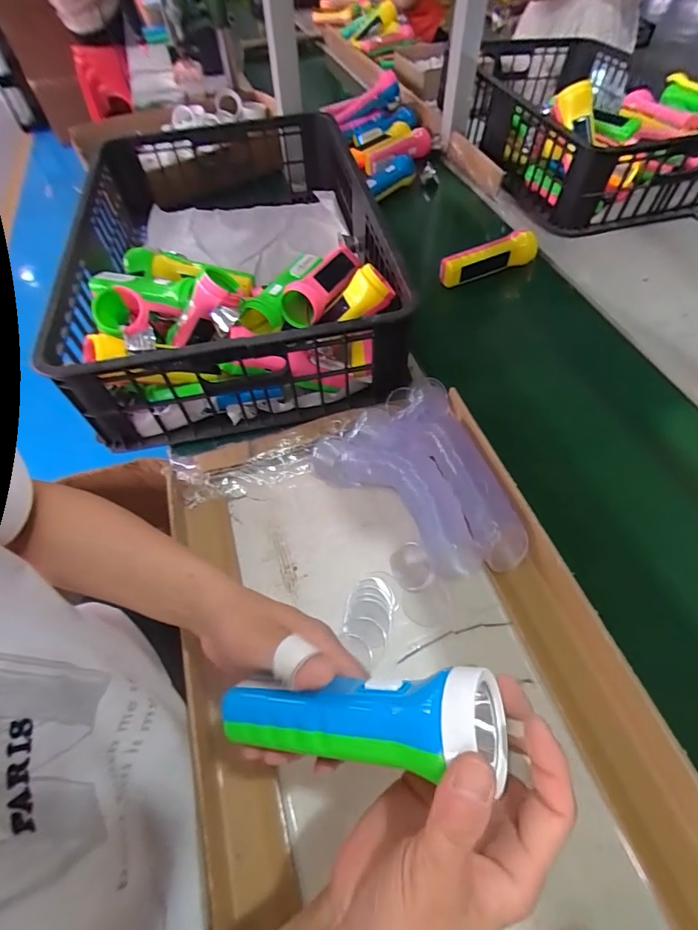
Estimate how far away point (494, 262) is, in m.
0.680
